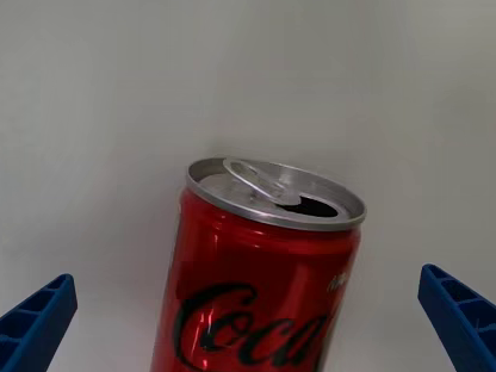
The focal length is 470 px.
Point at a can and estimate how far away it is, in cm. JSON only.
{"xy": [256, 283], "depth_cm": 11.3}
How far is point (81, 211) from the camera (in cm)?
15.4
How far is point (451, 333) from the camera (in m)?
0.132
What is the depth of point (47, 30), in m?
0.139
